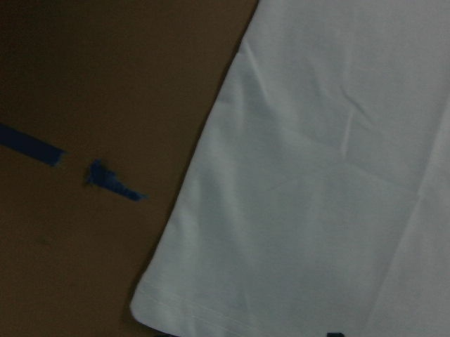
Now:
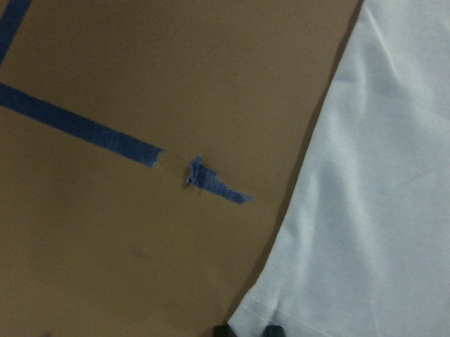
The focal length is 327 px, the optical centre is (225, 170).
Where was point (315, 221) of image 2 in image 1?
[198, 217]
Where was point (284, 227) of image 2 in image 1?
[170, 222]
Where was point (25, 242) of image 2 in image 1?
out of view
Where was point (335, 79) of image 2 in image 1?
[218, 100]
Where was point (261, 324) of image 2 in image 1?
[153, 303]
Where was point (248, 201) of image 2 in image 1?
[143, 199]
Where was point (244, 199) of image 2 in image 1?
[139, 197]
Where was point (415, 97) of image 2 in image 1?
[284, 118]
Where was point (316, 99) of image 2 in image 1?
[203, 116]
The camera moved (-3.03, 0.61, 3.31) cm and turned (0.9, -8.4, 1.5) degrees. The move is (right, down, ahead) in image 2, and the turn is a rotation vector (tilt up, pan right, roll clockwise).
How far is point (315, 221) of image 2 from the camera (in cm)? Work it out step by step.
Match in image 1: (198, 217)
Lens distortion: small
Corrected for the turn = (198, 217) rotated by (-0.9, 8.4, -1.5) degrees = (247, 222)
Shift in x = 247 - 315 = -68 px
Pixels from centre = 247 - 225 = 22 px
Depth = (focal length × move right - pixels from centre × move ahead) / shift = (327 × (-3.03) - 22 × 3.31) / (-68) = (-990.81 - 72.82) / (-68) = -1063.63 / (-68) = 15.6 cm
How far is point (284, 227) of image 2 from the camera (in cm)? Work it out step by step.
Match in image 1: (170, 222)
Lens distortion: small
Corrected for the turn = (170, 222) rotated by (-0.9, 8.4, -1.5) degrees = (220, 227)
Shift in x = 220 - 284 = -64 px
Pixels from centre = 220 - 225 = -5 px
Depth = (focal length × move right - pixels from centre × move ahead) / shift = (327 × (-3.03) - (-5) × 3.31) / (-64) = (-990.81 - (-16.55)) / (-64) = -974.26 / (-64) = 15.2 cm
